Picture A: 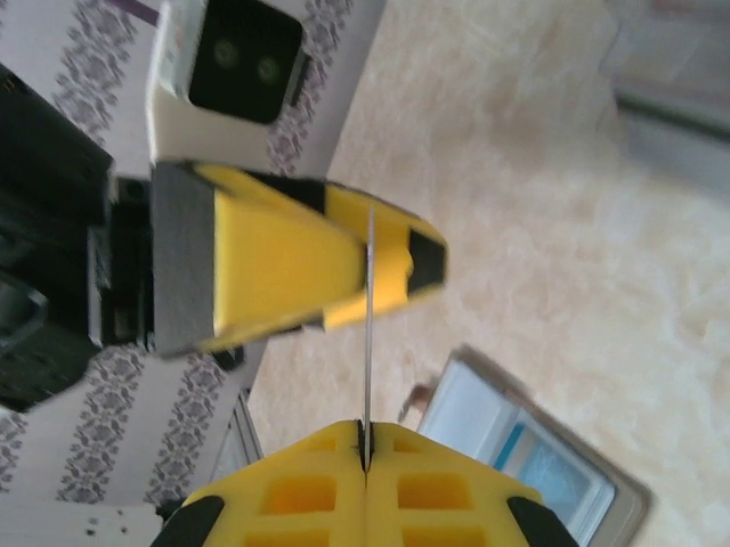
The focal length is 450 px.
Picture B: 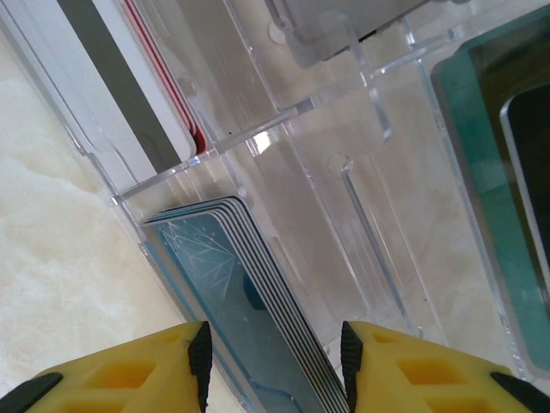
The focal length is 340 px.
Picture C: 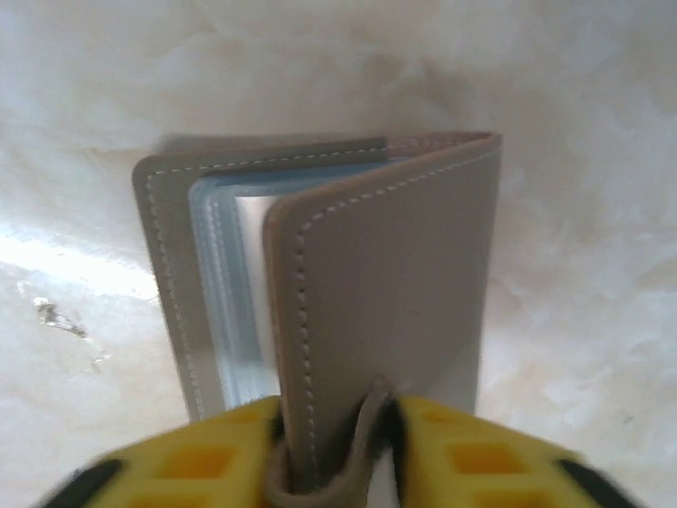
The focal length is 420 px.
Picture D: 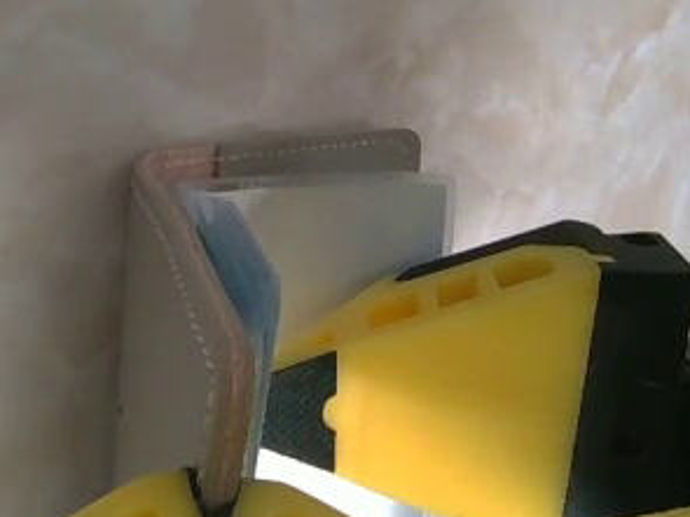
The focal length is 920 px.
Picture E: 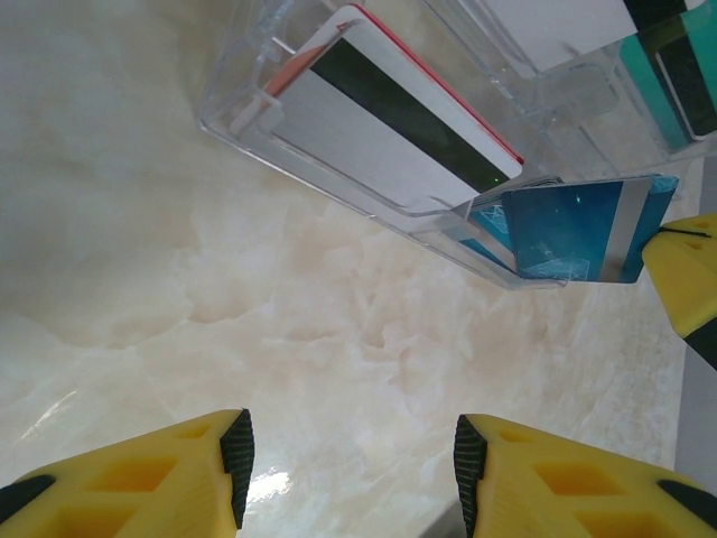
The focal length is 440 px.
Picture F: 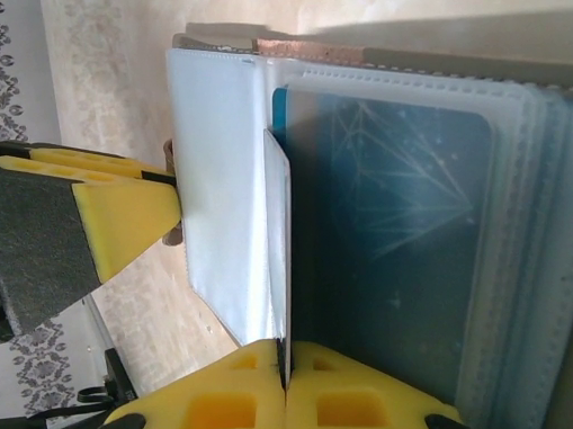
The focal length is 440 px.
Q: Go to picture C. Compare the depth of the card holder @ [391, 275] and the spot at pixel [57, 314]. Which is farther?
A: the spot at pixel [57, 314]
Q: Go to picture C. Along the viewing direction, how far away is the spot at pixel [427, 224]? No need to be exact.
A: approx. 8 cm
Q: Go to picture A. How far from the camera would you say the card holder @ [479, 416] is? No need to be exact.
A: approx. 30 cm
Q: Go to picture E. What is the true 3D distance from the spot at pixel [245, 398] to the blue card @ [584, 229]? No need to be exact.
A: approx. 15 cm
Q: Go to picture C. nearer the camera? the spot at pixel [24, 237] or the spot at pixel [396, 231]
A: the spot at pixel [396, 231]
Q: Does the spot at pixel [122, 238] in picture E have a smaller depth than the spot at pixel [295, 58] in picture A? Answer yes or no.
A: yes
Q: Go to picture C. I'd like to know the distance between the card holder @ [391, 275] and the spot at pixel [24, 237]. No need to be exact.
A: approx. 9 cm
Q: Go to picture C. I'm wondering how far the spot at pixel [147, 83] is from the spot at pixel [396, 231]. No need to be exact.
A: approx. 6 cm
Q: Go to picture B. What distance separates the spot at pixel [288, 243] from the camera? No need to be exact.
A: approx. 14 cm
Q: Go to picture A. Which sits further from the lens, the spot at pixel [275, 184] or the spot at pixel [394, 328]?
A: the spot at pixel [394, 328]
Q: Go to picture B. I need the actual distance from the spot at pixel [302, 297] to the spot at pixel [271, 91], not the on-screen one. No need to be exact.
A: approx. 9 cm
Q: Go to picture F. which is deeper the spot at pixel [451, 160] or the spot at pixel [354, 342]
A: the spot at pixel [354, 342]
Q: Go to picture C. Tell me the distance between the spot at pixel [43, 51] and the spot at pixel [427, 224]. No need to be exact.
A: approx. 9 cm
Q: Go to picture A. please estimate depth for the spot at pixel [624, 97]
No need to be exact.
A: approx. 22 cm
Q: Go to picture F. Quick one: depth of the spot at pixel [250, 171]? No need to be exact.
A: approx. 12 cm
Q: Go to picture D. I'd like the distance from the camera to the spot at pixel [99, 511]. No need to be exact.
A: approx. 8 cm
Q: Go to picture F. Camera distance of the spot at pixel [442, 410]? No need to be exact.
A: approx. 6 cm
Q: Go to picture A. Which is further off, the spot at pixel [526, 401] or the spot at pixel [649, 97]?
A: the spot at pixel [526, 401]
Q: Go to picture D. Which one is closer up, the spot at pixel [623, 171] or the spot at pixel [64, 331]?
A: the spot at pixel [64, 331]
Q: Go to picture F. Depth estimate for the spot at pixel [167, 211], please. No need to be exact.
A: approx. 17 cm
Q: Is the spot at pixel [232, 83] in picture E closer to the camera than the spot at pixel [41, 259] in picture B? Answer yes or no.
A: no
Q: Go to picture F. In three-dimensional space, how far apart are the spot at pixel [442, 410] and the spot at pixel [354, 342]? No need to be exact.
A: approx. 4 cm
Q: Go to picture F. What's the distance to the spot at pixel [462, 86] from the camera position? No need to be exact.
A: approx. 7 cm
